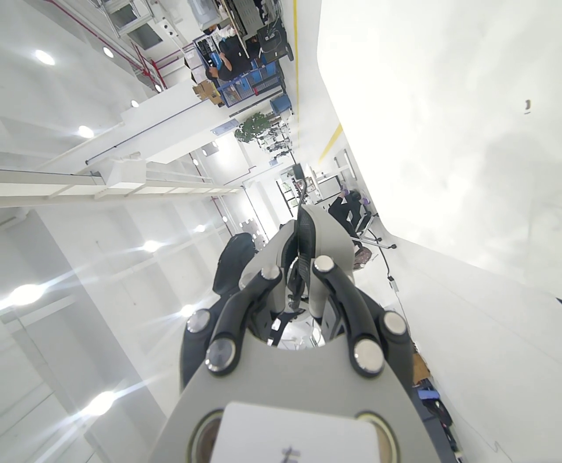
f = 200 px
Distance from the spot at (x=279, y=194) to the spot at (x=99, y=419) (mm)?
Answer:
Somewhere around 6267mm.
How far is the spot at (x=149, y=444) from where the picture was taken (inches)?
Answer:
135.5in, roughly.
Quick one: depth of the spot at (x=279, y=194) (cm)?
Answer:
Depth: 699.1cm.
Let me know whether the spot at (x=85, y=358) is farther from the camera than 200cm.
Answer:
yes
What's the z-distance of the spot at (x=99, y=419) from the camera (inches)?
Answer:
129.2in from the camera.
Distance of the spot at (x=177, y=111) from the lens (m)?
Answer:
Somewhere near 4.902m.
